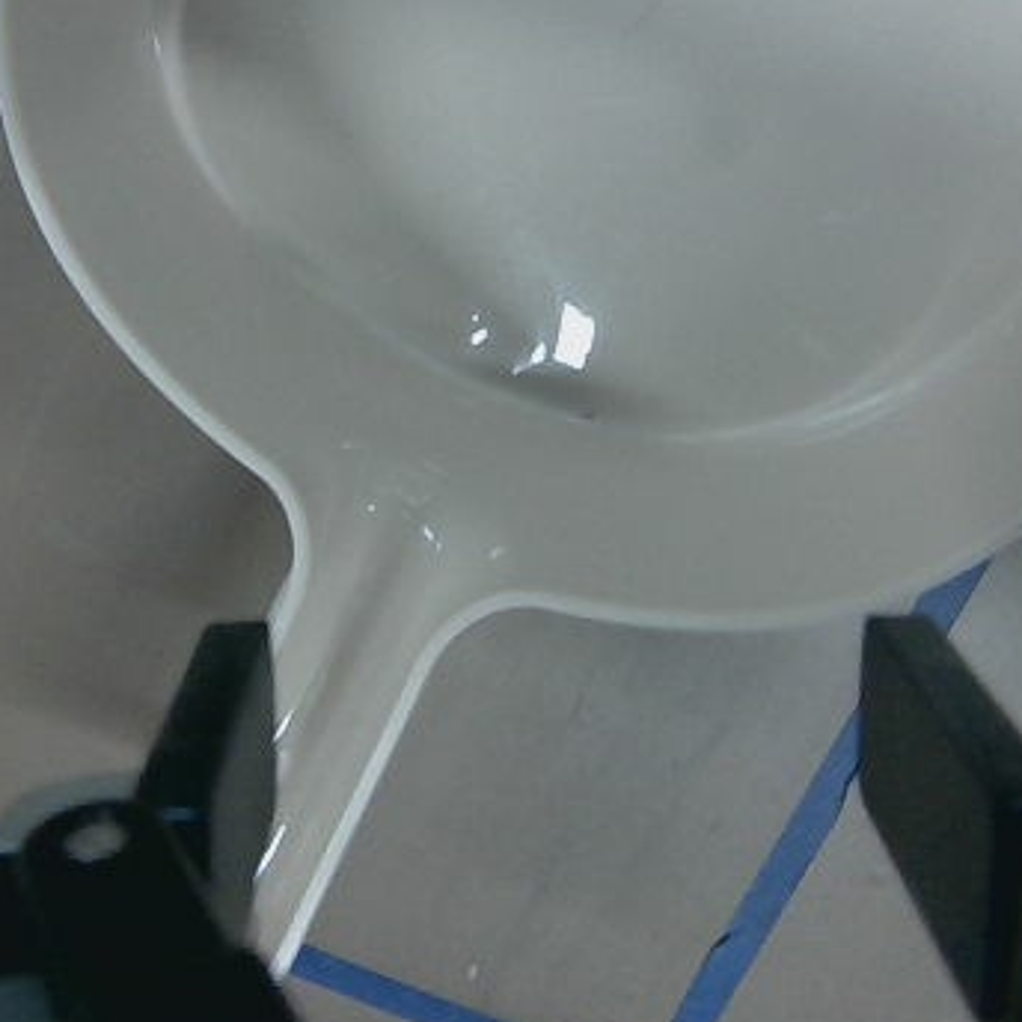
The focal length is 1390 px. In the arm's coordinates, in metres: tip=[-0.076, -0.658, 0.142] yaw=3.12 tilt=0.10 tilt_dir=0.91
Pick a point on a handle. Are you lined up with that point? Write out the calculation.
Handle: at (360, 720)
Going straight down, the gripper lands at: (579, 331)
Offset right in the image ≈ -0.038 m
Offset up in the image ≈ -0.053 m
Image right, in the arm's axes = (cos(yaw), sin(yaw)) = (cos(3.12), sin(3.12)) = (-1.000, 0.022)
Image up, in the arm's axes = (-sin(yaw), cos(yaw)) = (-0.022, -1.000)
Move = offset right × image right + offset up × image up = -0.038 × (-1.000, 0.022) + (-0.053) × (-0.022, -1.000) = (0.039, 0.052) m
New position = tip + move = (-0.076, -0.658) + (0.039, 0.052) = (-0.037, -0.606) m
Length of the move = √(0.039² + 0.052²) = 0.065 m
Lined up (within 0.02 m)? 0.065 ≥ 0.02, so no
